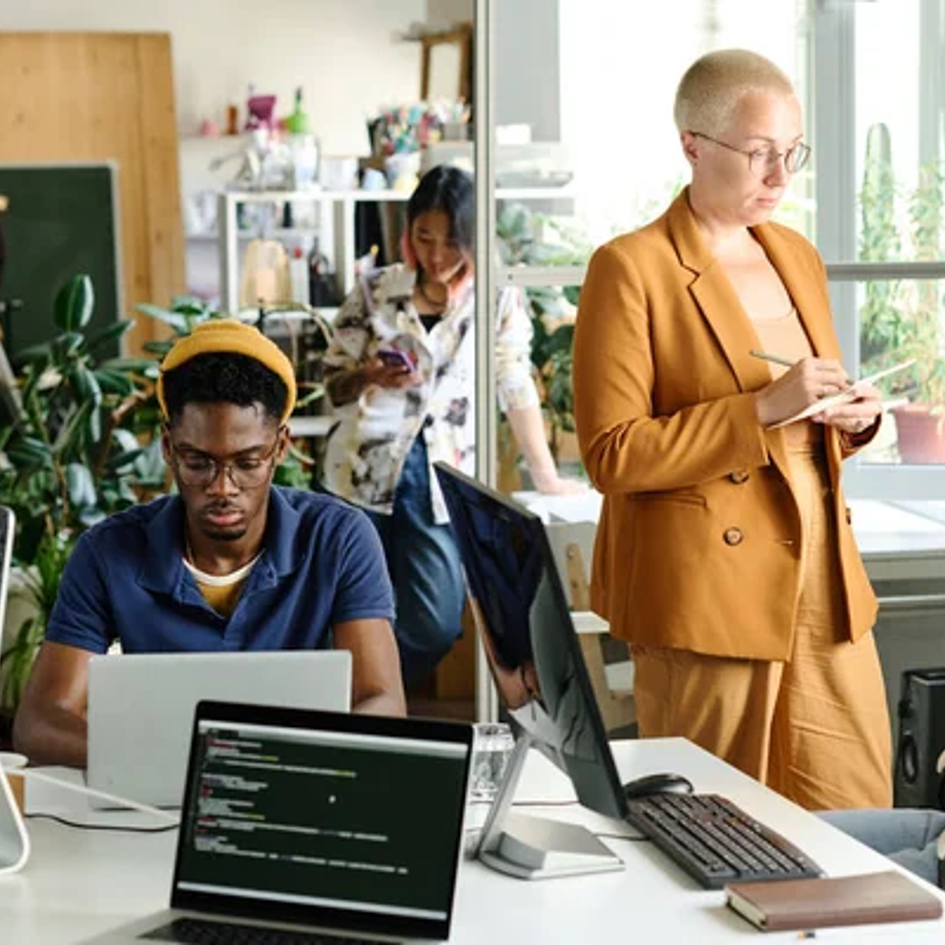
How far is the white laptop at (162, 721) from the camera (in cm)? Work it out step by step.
Endpoints: (87, 714), (350, 709)
Actual span ≈ 30.7 cm
Apparent span = √((350 - 87)² + (714 - 709)²) = 263 px
Focal length ≈ 3220 px
Depth = focal length × actual span / apparent span = 3220 × 30.7 / 263 = 375.9 cm
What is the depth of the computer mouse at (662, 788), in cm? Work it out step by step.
Endpoints: (623, 788), (691, 782)
Actual span ≈ 8.6 cm
Apparent span = √((691 - 623)² + (788 - 782)²) = 68 px
Depth = focal length × actual span / apparent span = 3220 × 8.6 / 68 = 407.2 cm
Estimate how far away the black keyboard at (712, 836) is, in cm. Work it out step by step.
Endpoints: (628, 802), (821, 874)
Actual span ≈ 23.2 cm
Apparent span = √((821 - 628)² + (874 - 802)²) = 206 px
Depth = focal length × actual span / apparent span = 3220 × 23.2 / 206 = 362.6 cm
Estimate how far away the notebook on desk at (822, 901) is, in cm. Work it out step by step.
Endpoints: (731, 910), (932, 892)
Actual span ≈ 20.5 cm
Apparent span = √((932 - 731)² + (910 - 892)²) = 202 px
Depth = focal length × actual span / apparent span = 3220 × 20.5 / 202 = 326.8 cm
